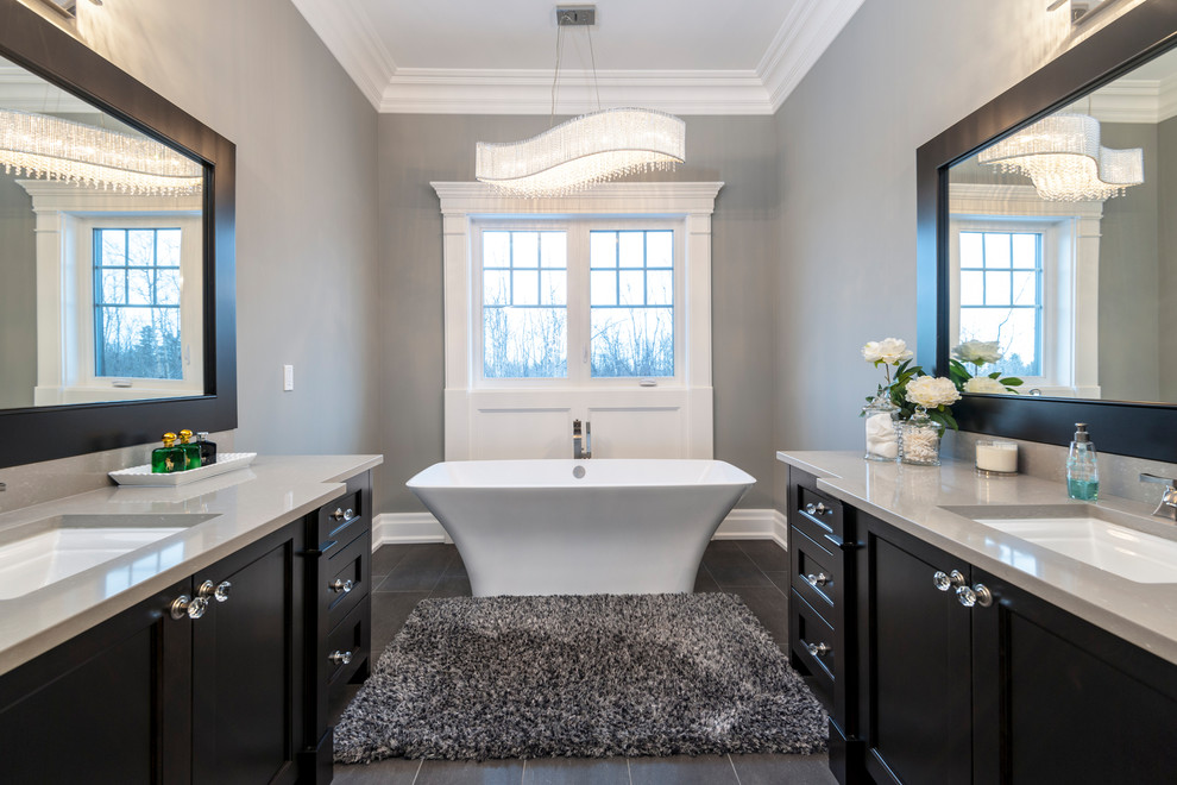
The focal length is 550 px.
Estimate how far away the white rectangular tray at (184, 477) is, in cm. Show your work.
Edges: (110, 479), (255, 457)
True span: about 36.5 cm
Apparent span = sqrt((255 - 110)^2 + (479 - 457)^2) = 147 px
Distance = focal length * true span / apparent span = 550 * 36.5 / 147 = 136.6 cm
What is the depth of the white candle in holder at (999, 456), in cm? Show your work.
Edges: (975, 456), (1018, 456)
True span: about 11.8 cm
Apparent span = 1018 - 975 = 43 px
Distance = focal length * true span / apparent span = 550 * 11.8 / 43 = 150.9 cm
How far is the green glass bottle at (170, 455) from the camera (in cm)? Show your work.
Edges: (168, 432), (168, 472)
True span: about 10.4 cm
Apparent span = 472 - 432 = 40 px
Distance = focal length * true span / apparent span = 550 * 10.4 / 40 = 143.0 cm
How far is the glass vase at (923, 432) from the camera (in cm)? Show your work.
Edges: (921, 407), (921, 464)
True span: about 17.5 cm
Apparent span = 464 - 407 = 57 px
Distance = focal length * true span / apparent span = 550 * 17.5 / 57 = 168.9 cm
